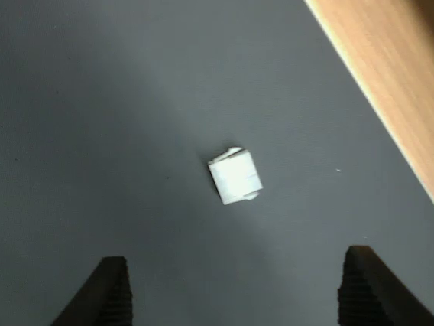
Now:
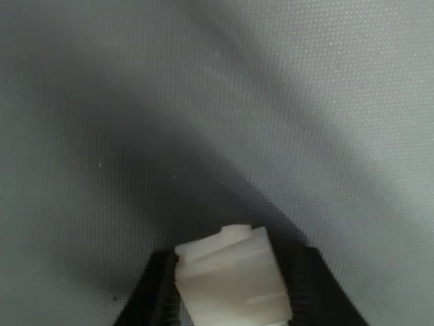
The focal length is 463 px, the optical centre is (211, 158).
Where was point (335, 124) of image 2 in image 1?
[286, 110]
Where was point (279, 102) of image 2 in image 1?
[266, 97]
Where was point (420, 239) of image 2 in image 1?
[315, 167]
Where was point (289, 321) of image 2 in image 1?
[261, 191]
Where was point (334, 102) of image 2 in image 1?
[286, 101]
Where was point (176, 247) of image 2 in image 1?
[213, 155]
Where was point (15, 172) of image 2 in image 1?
[153, 109]
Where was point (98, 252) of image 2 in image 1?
[177, 153]
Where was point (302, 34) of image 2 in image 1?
[278, 73]
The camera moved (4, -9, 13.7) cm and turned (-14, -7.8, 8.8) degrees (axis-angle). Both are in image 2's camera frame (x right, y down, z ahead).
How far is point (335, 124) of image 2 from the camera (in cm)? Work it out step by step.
Same point in image 1: (286, 110)
Lens distortion: small
Without the rotation = (286, 110) rotated by (14, 7.8, -8.8) degrees = (341, -31)
Disparity in y = -31 - 124 = -155 px
Pixels from centre = -31 - 158 = -189 px
Depth = (focal length * move down - pixels from centre * move ahead) / disparity = (463 * (-9) - (-189) * 13.7) / (-155) = (-4167 - (-2589.3)) / (-155) = -1577.7 / (-155) = 10.2 cm
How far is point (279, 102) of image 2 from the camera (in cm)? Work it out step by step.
Same point in image 1: (266, 97)
Lens distortion: small
Without the rotation = (266, 97) rotated by (14, 7.8, -8.8) degrees = (317, -41)
Disparity in y = -41 - 102 = -143 px
Pixels from centre = -41 - 158 = -199 px
Depth = (focal length * move down - pixels from centre * move ahead) / disparity = (463 * (-9) - (-199) * 13.7) / (-143) = (-4167 - (-2726.3)) / (-143) = -1440.7 / (-143) = 10.1 cm
